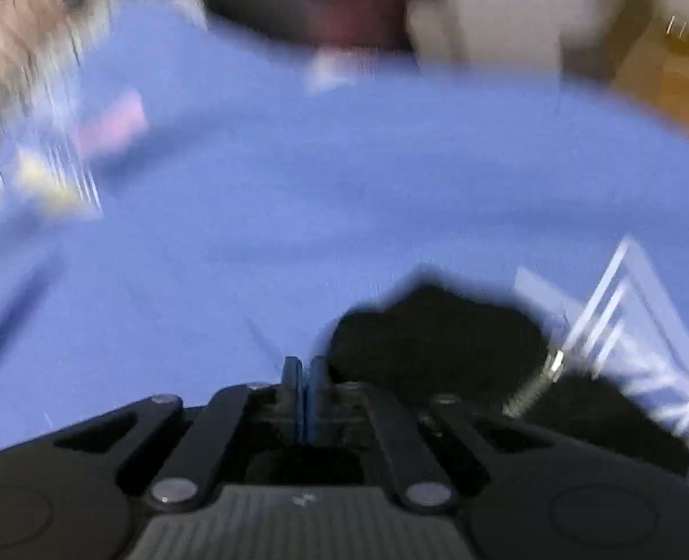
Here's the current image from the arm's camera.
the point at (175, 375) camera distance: 24.2 centimeters
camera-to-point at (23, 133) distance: 39.0 centimeters
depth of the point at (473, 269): 20.3 centimeters
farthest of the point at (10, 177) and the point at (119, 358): the point at (10, 177)
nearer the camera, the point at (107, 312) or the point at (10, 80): the point at (107, 312)
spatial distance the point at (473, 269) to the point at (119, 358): 23.9 centimeters
